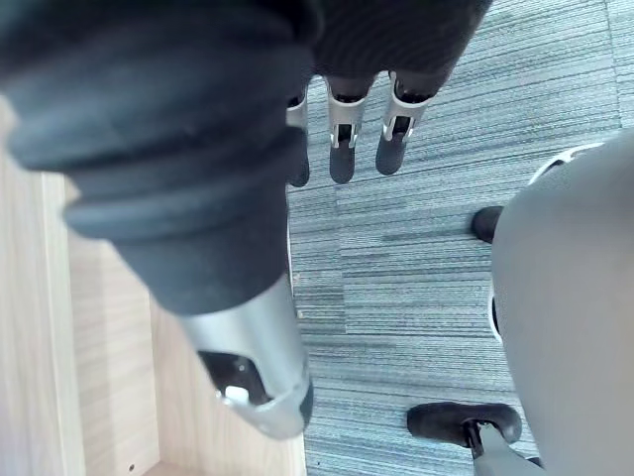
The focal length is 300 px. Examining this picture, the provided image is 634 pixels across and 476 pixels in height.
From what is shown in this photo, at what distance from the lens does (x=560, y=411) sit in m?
0.127

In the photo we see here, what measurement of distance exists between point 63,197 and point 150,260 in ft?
0.934

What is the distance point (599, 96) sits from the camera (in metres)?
0.467

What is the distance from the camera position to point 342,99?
0.446 feet

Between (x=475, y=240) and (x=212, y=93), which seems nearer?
(x=212, y=93)

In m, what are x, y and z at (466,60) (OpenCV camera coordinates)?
(0.282, -0.333, 0.535)

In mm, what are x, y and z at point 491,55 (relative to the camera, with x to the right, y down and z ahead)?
(319, -335, 520)

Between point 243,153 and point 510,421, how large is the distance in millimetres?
656

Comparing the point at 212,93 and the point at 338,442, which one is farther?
the point at 338,442

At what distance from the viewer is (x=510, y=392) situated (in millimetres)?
523

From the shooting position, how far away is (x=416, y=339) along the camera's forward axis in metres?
0.578

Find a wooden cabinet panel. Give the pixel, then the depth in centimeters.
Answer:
(40, 348), 25.7 centimeters

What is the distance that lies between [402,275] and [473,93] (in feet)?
1.139

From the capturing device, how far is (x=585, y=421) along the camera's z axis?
0.381 ft

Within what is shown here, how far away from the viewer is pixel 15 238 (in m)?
0.265

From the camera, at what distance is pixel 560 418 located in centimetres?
12.7

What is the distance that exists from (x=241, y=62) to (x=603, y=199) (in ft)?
0.453

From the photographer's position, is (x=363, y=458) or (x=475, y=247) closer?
(x=475, y=247)
